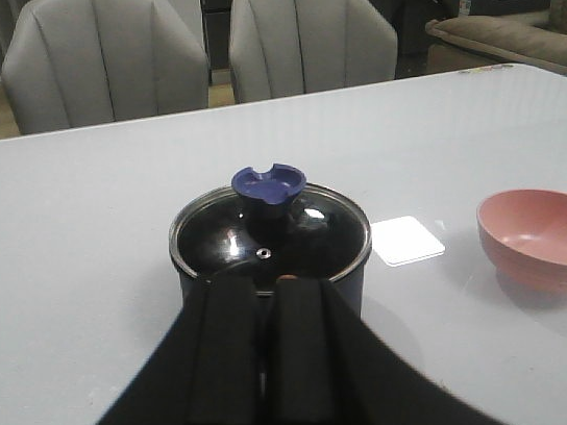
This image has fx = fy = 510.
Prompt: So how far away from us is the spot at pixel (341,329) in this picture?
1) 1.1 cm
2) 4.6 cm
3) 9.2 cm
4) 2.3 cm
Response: 3

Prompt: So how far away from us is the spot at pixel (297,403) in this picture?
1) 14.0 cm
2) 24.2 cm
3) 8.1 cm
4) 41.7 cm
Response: 3

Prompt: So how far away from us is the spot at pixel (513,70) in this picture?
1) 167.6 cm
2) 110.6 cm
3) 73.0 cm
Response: 2

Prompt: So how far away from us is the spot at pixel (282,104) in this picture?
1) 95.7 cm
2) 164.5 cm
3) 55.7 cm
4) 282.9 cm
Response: 1

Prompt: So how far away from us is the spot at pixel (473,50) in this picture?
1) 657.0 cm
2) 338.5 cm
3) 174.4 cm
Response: 3

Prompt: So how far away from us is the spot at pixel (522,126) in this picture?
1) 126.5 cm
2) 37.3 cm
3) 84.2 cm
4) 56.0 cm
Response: 3

